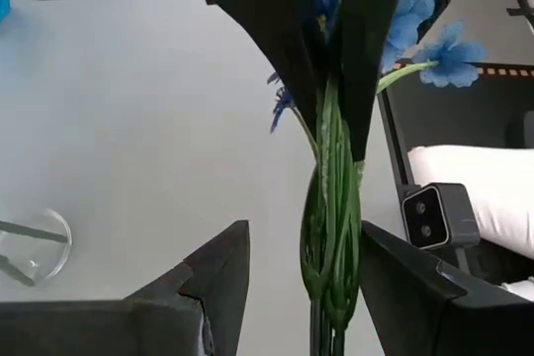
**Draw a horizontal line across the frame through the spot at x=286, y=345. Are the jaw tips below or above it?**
above

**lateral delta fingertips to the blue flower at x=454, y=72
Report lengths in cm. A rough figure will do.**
8 centimeters right

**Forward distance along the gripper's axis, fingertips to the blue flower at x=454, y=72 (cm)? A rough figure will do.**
~8 centimeters

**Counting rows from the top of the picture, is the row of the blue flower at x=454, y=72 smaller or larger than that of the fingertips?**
smaller

